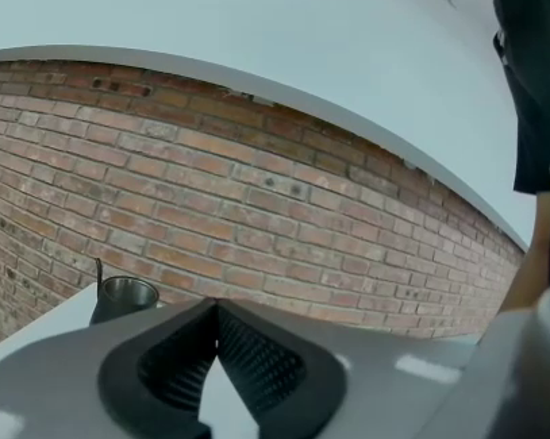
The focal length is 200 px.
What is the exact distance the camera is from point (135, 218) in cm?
48.6

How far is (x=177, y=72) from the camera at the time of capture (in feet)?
1.448

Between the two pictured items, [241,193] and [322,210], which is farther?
[322,210]

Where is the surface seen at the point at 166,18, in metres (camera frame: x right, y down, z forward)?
(-0.251, -0.548, 0.347)

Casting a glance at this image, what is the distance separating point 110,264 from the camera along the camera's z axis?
1.532 feet

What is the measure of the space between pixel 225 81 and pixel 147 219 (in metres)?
0.448

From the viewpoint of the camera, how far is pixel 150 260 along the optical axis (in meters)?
0.506

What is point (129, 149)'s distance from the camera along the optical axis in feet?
1.531

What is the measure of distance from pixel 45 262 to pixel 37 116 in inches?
20.70

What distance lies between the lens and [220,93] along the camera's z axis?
53.8cm

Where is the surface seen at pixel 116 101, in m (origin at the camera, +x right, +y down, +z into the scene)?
(-0.465, -0.366, 0.440)

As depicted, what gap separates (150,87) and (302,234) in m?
0.657

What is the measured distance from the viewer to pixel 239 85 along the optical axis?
0.488 meters

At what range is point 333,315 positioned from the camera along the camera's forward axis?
0.692m

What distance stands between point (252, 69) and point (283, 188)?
33.6cm

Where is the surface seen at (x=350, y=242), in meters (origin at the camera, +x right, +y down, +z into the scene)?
(0.250, 0.076, 0.690)

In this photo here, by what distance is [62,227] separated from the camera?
410mm

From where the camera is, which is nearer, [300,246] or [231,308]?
[231,308]

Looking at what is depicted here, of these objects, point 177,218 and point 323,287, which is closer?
point 177,218

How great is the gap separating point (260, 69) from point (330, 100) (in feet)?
0.642

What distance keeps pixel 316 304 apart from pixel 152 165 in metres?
0.672
